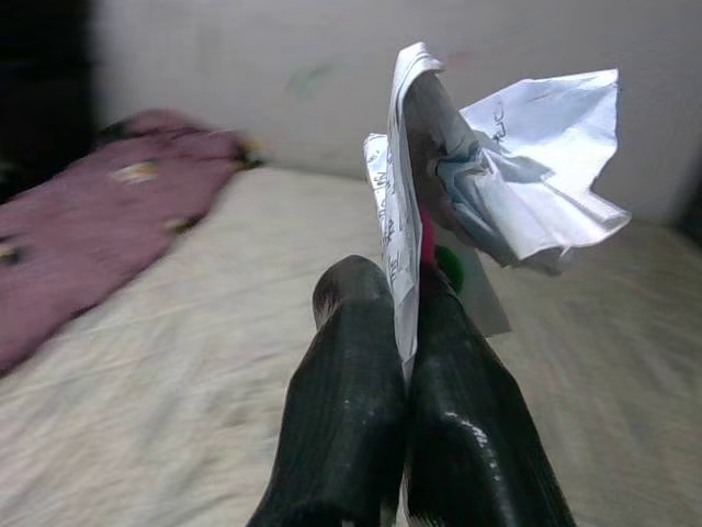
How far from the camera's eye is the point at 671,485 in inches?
21.90

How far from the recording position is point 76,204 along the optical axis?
1020 mm

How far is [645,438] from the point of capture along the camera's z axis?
0.615m

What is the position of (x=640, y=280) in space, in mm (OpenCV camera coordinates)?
(629, 48, 965)

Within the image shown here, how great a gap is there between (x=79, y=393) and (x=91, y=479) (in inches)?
5.66

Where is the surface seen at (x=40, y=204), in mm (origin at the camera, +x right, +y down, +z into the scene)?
(-697, -121, 1007)

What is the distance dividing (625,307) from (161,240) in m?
0.948

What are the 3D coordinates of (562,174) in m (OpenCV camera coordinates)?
(0.046, -0.018, 0.097)

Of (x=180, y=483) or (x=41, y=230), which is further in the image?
(x=41, y=230)

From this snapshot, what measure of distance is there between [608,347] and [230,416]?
0.643 m

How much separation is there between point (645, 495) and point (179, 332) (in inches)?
26.89

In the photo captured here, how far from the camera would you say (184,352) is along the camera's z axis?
68.8cm

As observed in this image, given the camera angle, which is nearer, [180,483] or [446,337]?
[446,337]

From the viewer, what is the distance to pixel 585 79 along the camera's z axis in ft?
0.335

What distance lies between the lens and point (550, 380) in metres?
0.698

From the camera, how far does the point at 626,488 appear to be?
54.8cm

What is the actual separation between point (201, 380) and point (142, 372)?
89mm

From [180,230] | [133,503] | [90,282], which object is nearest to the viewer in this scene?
[133,503]

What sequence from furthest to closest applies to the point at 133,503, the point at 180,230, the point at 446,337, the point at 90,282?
the point at 180,230 → the point at 90,282 → the point at 133,503 → the point at 446,337

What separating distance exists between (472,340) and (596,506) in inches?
23.72

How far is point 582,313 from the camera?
85.7cm

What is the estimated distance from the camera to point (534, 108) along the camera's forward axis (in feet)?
0.361

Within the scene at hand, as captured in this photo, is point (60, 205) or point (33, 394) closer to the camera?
point (33, 394)
